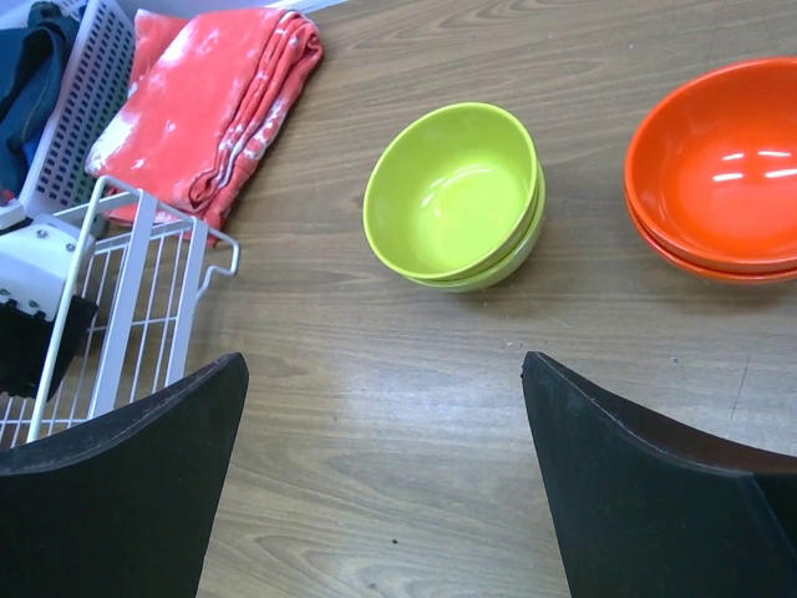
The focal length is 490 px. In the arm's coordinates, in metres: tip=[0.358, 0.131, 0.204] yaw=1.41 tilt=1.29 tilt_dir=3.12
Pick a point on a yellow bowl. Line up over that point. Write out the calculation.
Yellow bowl: pixel (450, 206)
Spot straight below the gripper: (524, 432)
Error right in the image ≈ -0.026 m
Error up in the image ≈ 0.148 m
Image right, in the arm's axes = (cos(yaw), sin(yaw)) = (cos(1.41), sin(1.41)) = (0.160, 0.987)
Image up, in the arm's axes = (-sin(yaw), cos(yaw)) = (-0.987, 0.160)
Move = error right × image right + error up × image up = -0.026 × (0.160, 0.987) + 0.148 × (-0.987, 0.160) = (-0.150, -0.002) m
Goal = tip + move = (0.358, 0.131) + (-0.150, -0.002) = (0.208, 0.129) m
Length of the move = √((-0.150)² + (-0.002)²) = 0.150 m
Lined up before moving (within 0.02 m)? 0.150 ≥ 0.02, so no
